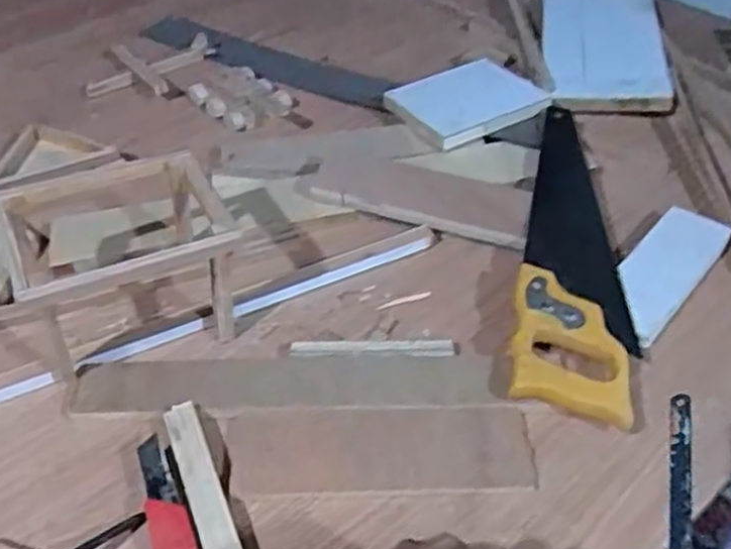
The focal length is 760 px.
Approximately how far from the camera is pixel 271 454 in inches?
22.62

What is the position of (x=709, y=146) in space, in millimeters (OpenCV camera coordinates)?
(380, -141, 836)

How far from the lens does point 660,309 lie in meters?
0.668

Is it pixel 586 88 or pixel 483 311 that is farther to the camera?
pixel 586 88

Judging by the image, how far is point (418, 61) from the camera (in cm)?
105.6

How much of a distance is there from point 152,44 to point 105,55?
2.65 inches

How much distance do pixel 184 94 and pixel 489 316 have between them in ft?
1.641

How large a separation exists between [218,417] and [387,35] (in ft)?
2.186

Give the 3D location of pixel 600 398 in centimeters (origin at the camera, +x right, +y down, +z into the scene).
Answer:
(18.0, 9.5, 57.8)

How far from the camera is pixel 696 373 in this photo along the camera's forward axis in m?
0.628

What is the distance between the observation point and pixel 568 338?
622 millimetres

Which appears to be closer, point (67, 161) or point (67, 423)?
point (67, 423)

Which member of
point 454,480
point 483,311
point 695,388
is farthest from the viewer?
point 483,311

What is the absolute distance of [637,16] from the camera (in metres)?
0.987

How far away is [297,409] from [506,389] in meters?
0.167

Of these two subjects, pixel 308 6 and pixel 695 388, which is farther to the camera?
pixel 308 6

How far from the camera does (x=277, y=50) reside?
3.388 feet

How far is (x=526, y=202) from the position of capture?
74.9 centimetres

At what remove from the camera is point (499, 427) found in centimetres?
58.1

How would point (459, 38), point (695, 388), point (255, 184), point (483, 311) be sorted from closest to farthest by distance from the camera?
point (695, 388)
point (483, 311)
point (255, 184)
point (459, 38)

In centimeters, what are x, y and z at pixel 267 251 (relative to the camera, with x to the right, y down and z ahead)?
(-9.6, -2.2, 74.0)

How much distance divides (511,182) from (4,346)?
50.8 centimetres

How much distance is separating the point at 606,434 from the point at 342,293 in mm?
261
